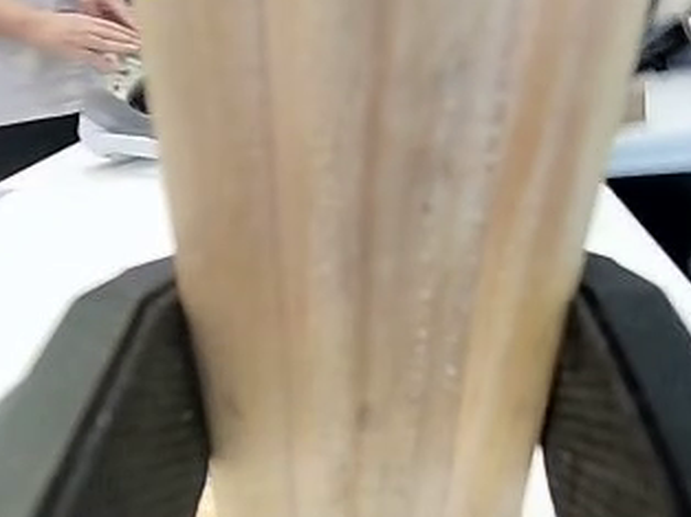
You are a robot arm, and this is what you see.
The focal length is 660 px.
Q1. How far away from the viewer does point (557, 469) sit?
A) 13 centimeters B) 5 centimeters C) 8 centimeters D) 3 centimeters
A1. C

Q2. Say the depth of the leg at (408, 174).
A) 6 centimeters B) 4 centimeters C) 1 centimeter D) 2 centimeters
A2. A

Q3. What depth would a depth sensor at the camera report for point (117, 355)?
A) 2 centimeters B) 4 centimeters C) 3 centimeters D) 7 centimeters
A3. D

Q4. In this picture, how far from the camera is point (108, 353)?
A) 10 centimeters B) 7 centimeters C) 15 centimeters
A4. B

